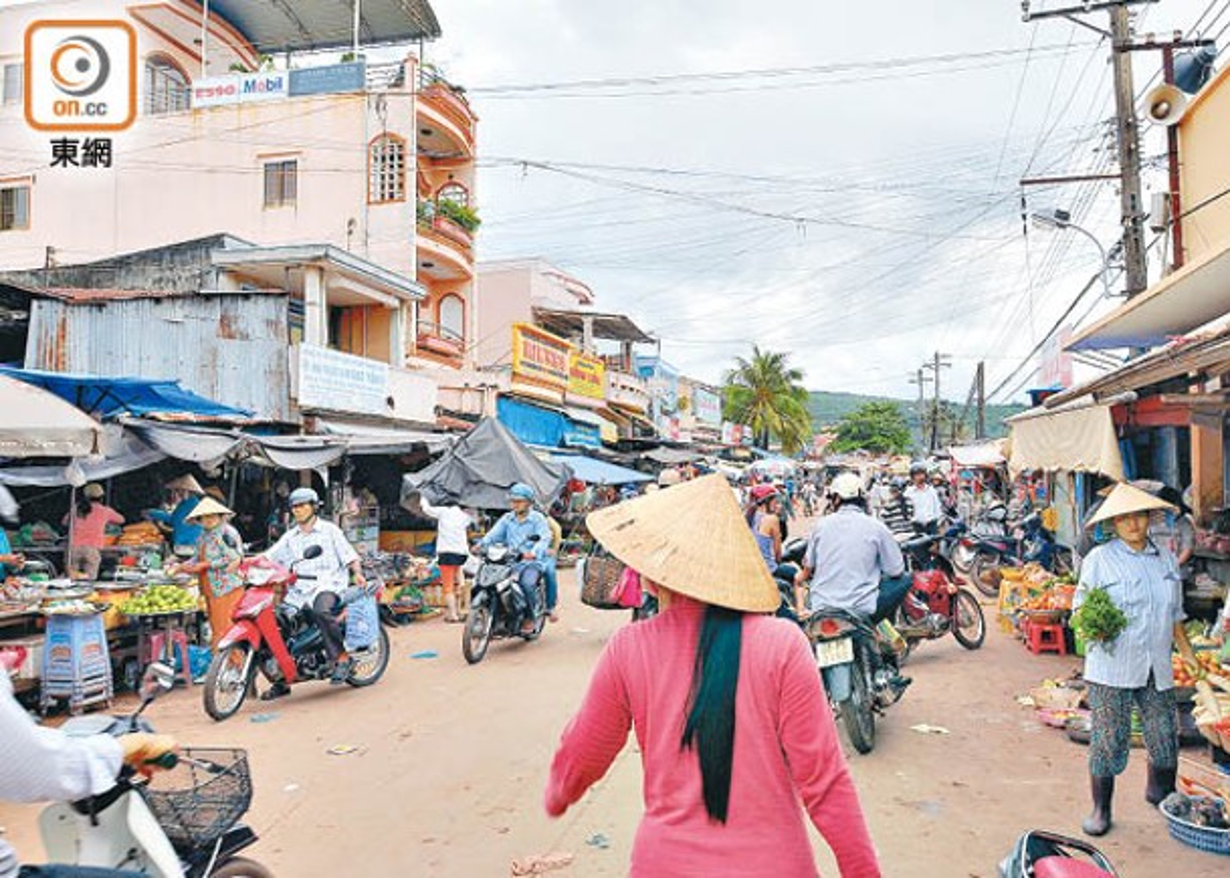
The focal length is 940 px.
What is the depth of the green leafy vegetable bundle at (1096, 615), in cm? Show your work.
Endpoints: (1101, 587), (1101, 643)
True size ≈ 26.1 cm
Size in the image = 643 − 587 = 56 px
Distance = focal length × true size ÷ size in the image = 940 × 26.1 ÷ 56 = 438.1 cm
